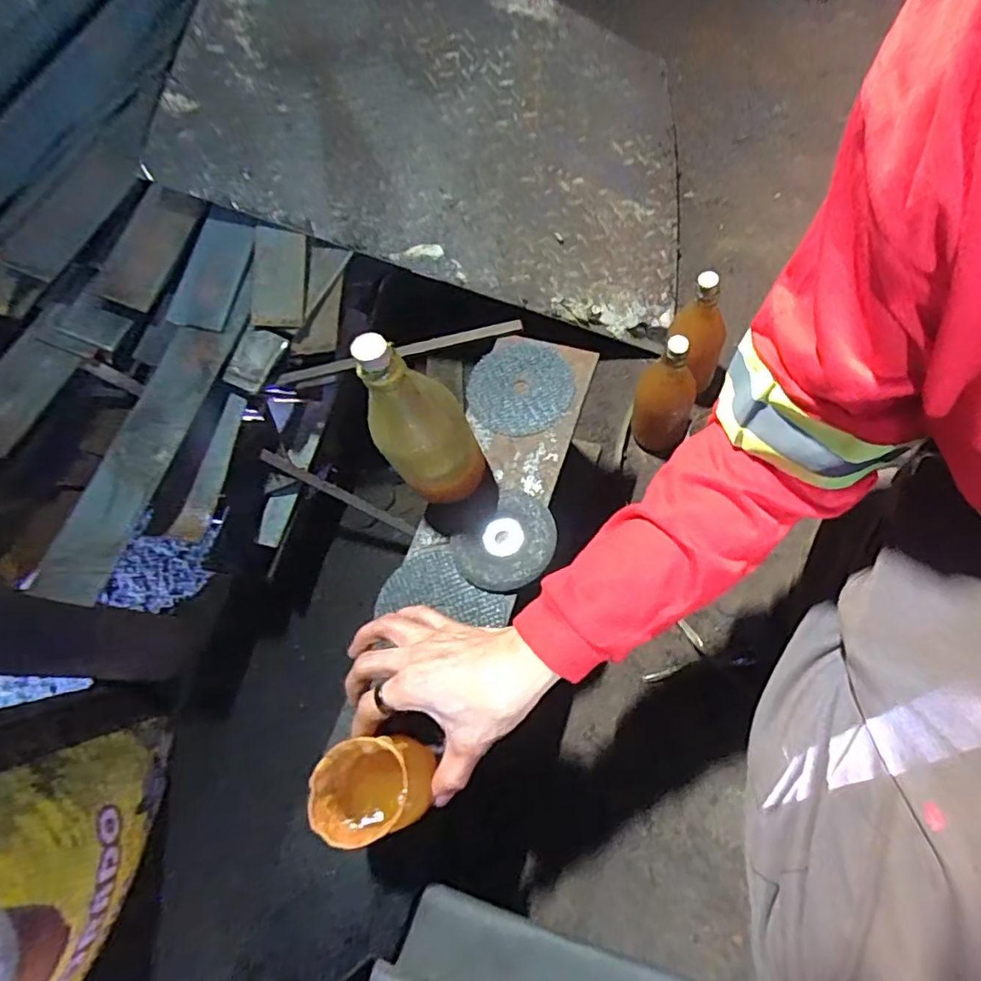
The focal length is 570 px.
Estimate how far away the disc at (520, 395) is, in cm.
53.1
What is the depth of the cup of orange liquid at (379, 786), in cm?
36.5
